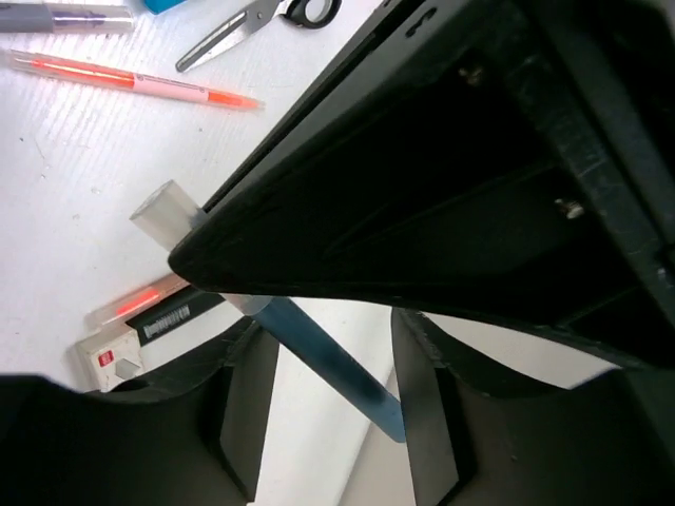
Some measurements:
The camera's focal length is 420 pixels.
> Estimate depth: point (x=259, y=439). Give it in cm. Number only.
12.1
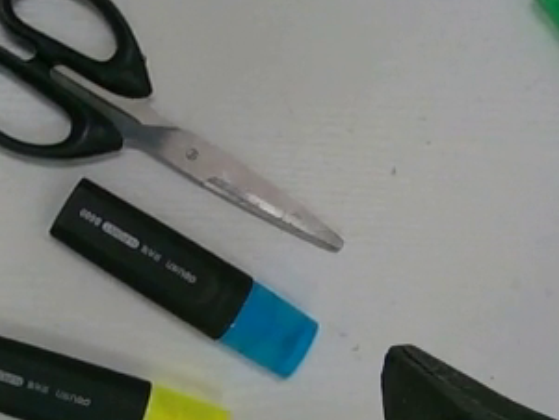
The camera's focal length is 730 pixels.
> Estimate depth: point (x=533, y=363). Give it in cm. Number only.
33.1
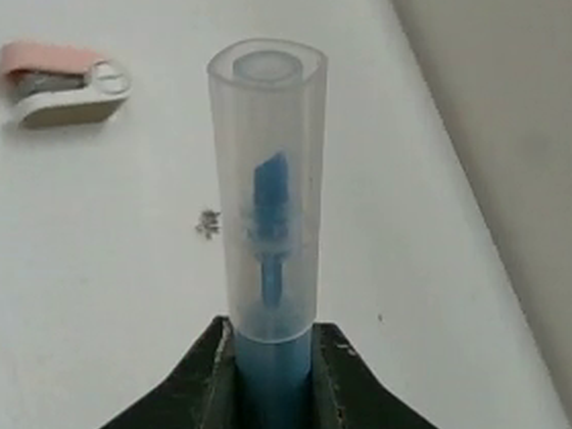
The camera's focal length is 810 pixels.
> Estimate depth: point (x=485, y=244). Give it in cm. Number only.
62.0
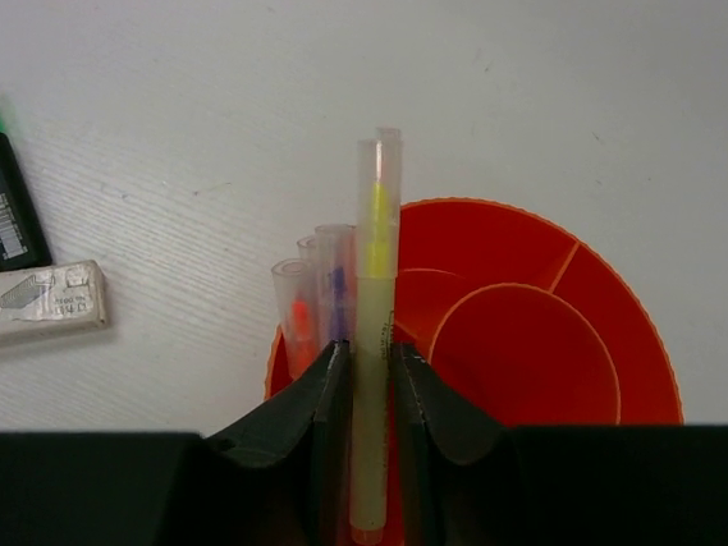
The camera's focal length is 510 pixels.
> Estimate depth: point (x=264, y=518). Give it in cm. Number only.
5.0
